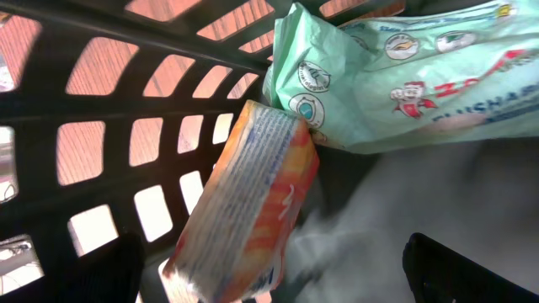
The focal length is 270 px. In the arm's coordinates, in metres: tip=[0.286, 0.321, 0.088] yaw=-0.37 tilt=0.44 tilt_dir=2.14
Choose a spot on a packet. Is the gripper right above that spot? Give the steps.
Packet: at (227, 260)
Spot straight below the gripper: (270, 246)
Gap right in the image ≈ -0.011 m
Gap up in the image ≈ -0.002 m
Image right, in the arm's axes = (cos(yaw), sin(yaw)) = (cos(-0.37), sin(-0.37)) = (0.932, -0.362)
Image up, in the arm's axes = (-sin(yaw), cos(yaw)) = (0.362, 0.932)
Move = gap right × image right + gap up × image up = -0.011 × (0.932, -0.362) + (-0.002) × (0.362, 0.932) = (-0.011, 0.002) m
Target = tip + move = (0.286, 0.321) + (-0.011, 0.002) = (0.275, 0.323) m
Length of the move = √((-0.011)² + 0.002²) = 0.011 m
Lined up (within 0.02 m)? 0.011 < 0.02, so yes
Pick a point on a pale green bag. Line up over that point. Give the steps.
Pale green bag: at (397, 82)
Spot straight below the gripper: (270, 246)
Gap right in the image ≈ 0.037 m
Gap up in the image ≈ 0.056 m
Image right, in the arm's axes = (cos(yaw), sin(yaw)) = (cos(-0.37), sin(-0.37)) = (0.932, -0.362)
Image up, in the arm's axes = (-sin(yaw), cos(yaw)) = (0.362, 0.932)
Move = gap right × image right + gap up × image up = 0.037 × (0.932, -0.362) + 0.056 × (0.362, 0.932) = (0.055, 0.039) m
Target = tip + move = (0.286, 0.321) + (0.055, 0.039) = (0.341, 0.360) m
Length of the move = √(0.055² + 0.039²) = 0.067 m
Lined up already (within 0.02 m)? 0.067 ≥ 0.02, so no
